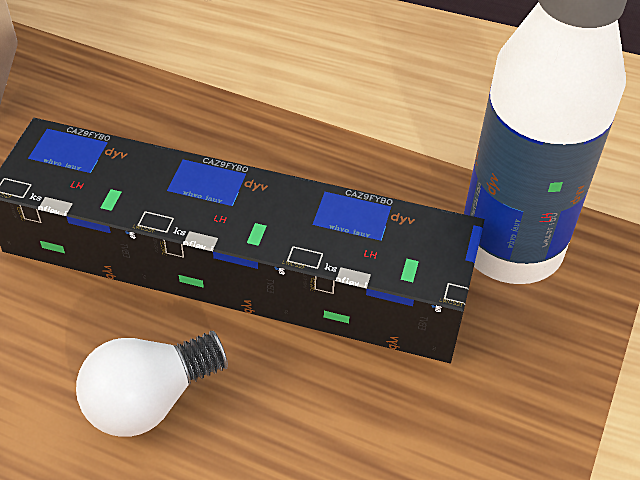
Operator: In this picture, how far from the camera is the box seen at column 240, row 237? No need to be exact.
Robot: 39 cm.
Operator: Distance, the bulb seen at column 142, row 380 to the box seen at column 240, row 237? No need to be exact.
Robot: 7 cm.
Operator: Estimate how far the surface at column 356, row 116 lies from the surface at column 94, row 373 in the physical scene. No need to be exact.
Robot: 20 cm.
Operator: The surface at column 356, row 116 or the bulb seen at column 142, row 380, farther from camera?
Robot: The surface at column 356, row 116.
